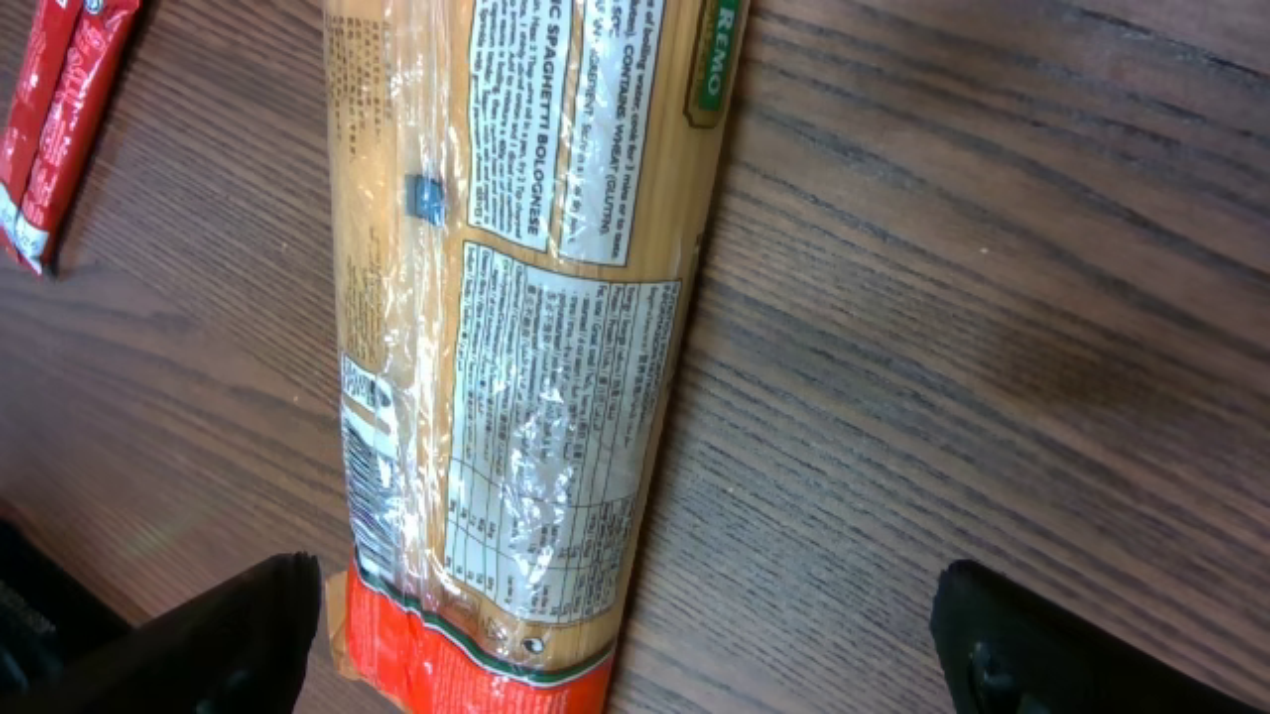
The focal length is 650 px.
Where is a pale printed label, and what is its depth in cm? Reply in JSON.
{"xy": [562, 348], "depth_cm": 11.7}
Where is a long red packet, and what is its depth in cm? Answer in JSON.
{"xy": [94, 50], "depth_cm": 17.9}
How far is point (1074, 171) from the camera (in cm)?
10.2
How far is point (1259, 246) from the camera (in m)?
0.095
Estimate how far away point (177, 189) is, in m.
0.198
